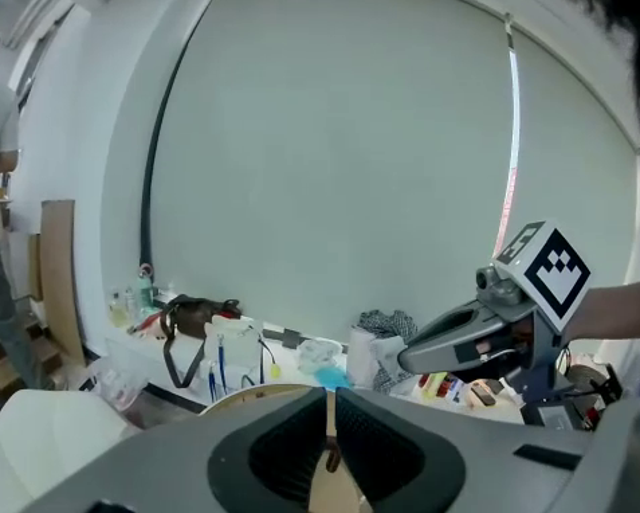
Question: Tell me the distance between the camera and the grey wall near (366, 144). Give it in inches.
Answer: 29 in.

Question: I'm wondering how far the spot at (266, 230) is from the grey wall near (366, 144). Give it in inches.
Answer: 20 in.

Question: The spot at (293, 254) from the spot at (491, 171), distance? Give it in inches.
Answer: 35 in.

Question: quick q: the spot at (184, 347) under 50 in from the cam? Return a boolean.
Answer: True

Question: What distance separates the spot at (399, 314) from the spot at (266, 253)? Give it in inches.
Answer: 23 in.

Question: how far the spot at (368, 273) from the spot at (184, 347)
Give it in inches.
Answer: 34 in.

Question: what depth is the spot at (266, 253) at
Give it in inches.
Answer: 33 in.

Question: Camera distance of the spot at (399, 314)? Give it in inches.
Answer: 28 in.

